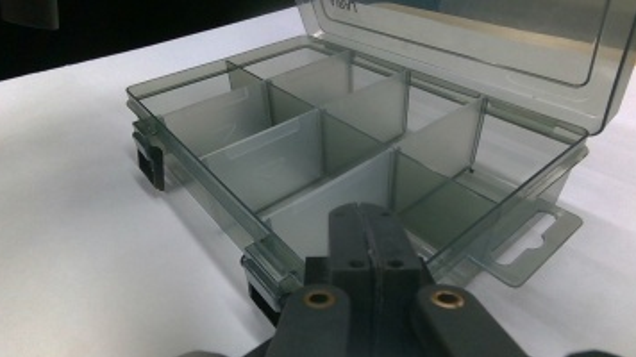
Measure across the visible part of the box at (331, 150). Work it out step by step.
Actual size ≈ 21.3 cm
Opposite edges: (143, 170), (606, 122)
Size in the image = √((606 - 143)² + (170 - 122)²) = 465 px
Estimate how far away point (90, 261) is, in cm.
17.7
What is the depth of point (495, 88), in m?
0.176
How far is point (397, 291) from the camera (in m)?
0.076
